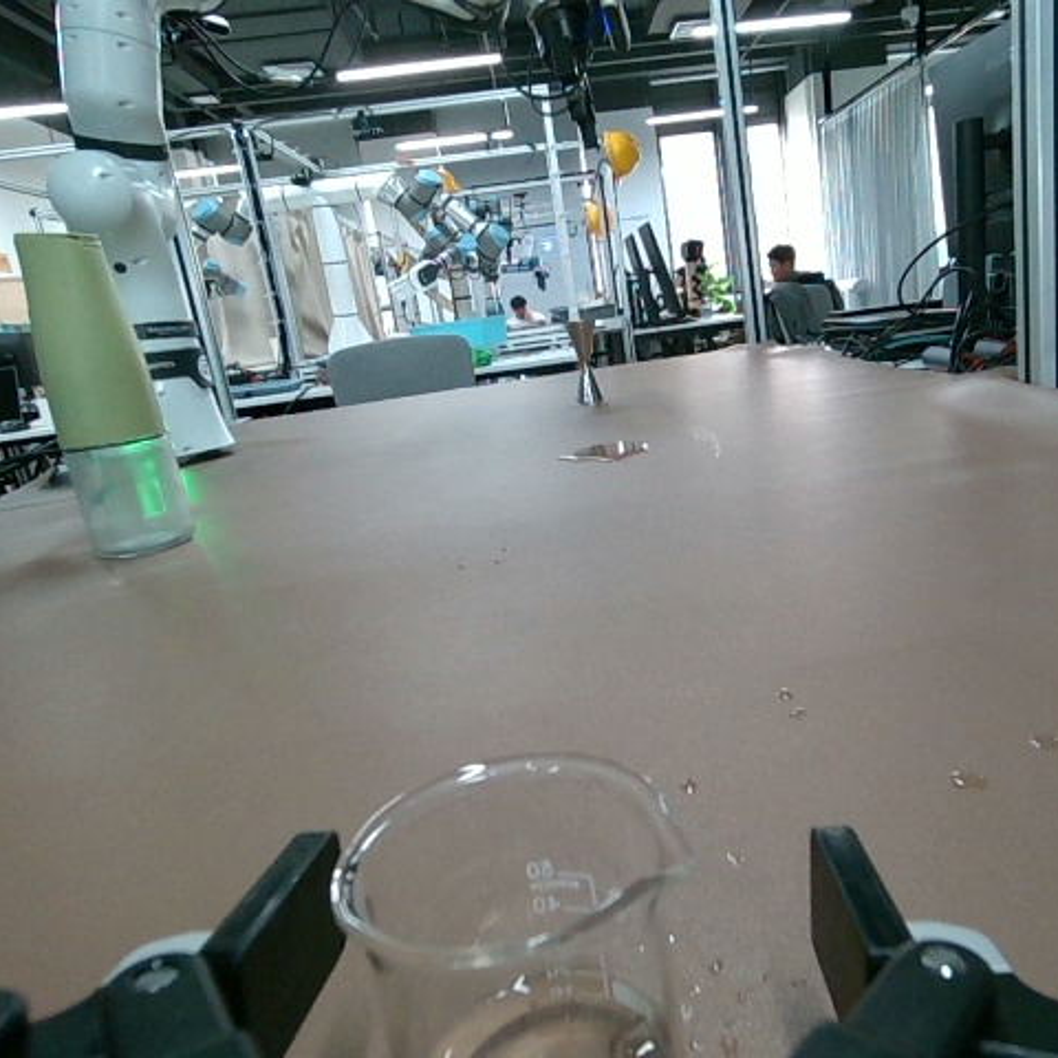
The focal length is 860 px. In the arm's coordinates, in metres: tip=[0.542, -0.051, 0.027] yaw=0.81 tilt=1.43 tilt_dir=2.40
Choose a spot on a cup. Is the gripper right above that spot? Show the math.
Cup: at (521, 926)
Going straight down, the gripper lands at: (596, 947)
Offset right in the image ~ -0.015 m
Offset up in the image ~ 0.004 m
Image right, in the arm's axes = (cos(yaw), sin(yaw)) = (cos(0.81), sin(0.81)) = (0.689, 0.724)
Image up, in the arm's axes = (-sin(yaw), cos(yaw)) = (-0.724, 0.689)
Move = offset right * image right + offset up * image up = -0.015 * (0.689, 0.724) + 0.004 * (-0.724, 0.689) = (-0.013, -0.008) m
Target = tip + move = (0.542, -0.051) + (-0.013, -0.008) = (0.529, -0.059) m
Distance to move = sqrt((-0.013)**2 + (-0.008)**2) = 0.015 m
Lined up (within 0.02 m)? 0.015 < 0.02, so yes
